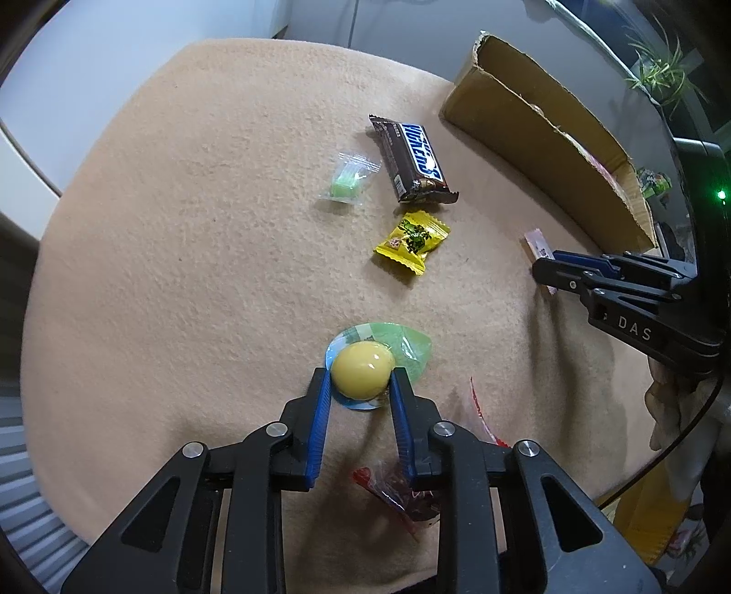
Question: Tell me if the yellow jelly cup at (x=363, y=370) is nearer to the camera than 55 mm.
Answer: no

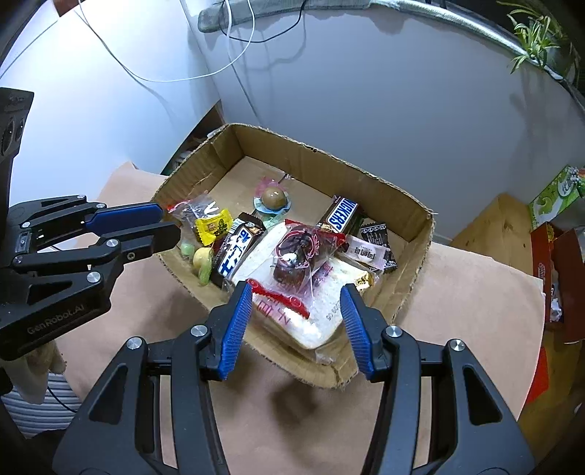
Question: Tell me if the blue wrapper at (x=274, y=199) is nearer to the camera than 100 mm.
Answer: no

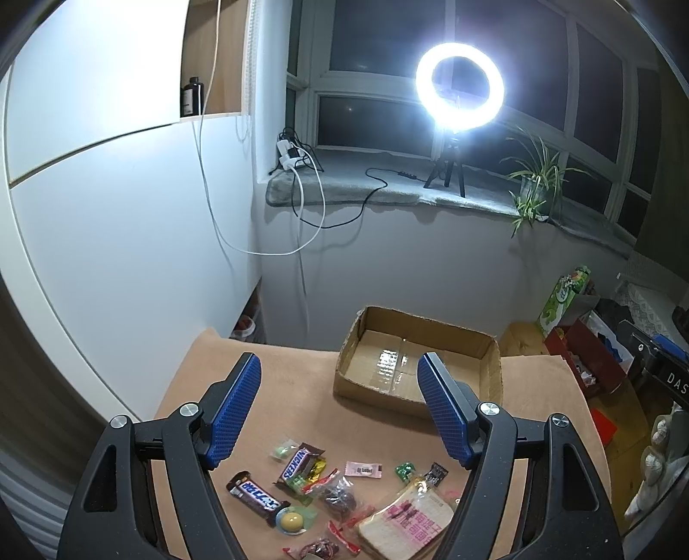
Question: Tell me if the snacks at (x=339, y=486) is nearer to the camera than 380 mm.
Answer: yes

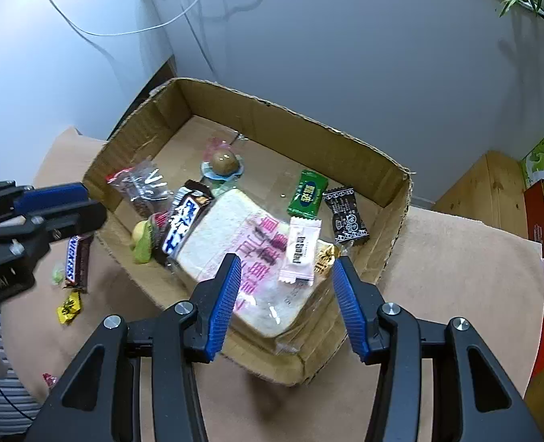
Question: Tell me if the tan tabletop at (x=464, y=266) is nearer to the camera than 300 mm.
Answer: yes

